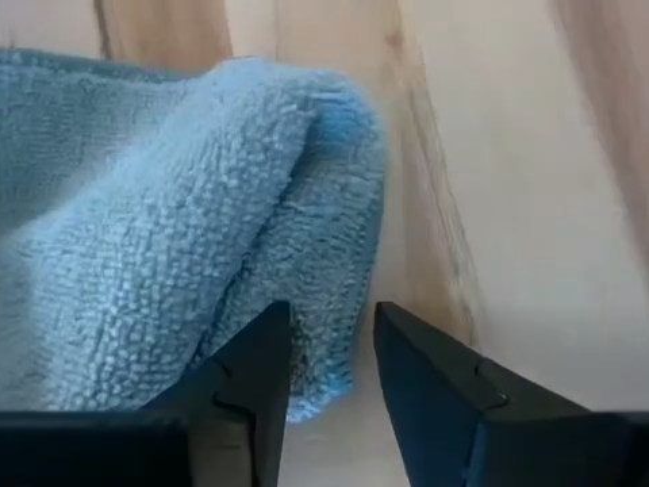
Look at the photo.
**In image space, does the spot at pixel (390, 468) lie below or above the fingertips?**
Below.

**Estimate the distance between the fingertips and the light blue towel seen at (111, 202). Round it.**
6 centimeters.

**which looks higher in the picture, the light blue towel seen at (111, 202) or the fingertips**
The light blue towel seen at (111, 202).

